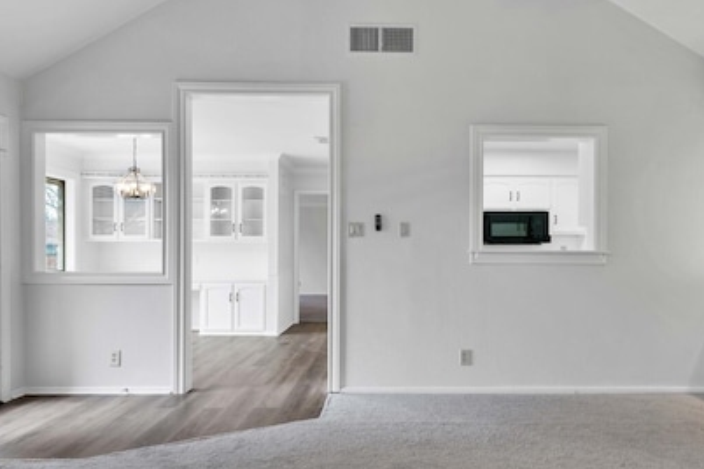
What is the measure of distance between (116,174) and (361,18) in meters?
5.20

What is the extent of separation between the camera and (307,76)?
14.8 feet

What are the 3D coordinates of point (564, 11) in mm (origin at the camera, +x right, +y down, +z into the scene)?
(1587, -1651, 4450)

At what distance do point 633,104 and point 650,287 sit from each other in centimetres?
138

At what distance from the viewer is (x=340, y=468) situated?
113 inches

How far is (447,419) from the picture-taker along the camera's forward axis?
12.1ft

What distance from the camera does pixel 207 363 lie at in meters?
5.87

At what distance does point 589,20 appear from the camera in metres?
4.44

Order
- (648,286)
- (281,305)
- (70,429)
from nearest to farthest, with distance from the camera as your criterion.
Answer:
(70,429), (648,286), (281,305)

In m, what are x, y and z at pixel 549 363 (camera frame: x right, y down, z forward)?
(1.48, 0.96, 4.34)

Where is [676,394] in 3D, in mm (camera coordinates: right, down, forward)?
(2406, 1186, 4220)

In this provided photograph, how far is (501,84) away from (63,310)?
3.65 m

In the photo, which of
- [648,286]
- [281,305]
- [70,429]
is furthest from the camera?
[281,305]

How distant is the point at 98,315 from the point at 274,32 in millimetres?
2458

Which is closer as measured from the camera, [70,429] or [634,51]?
[70,429]

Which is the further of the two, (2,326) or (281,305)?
(281,305)

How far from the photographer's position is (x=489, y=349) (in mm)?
4358

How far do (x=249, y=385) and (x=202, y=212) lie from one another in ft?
13.2

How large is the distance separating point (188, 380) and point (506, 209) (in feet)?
14.6

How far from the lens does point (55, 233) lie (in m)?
8.20

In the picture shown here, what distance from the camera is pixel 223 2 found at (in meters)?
4.56

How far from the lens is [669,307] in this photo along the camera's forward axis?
14.1 feet
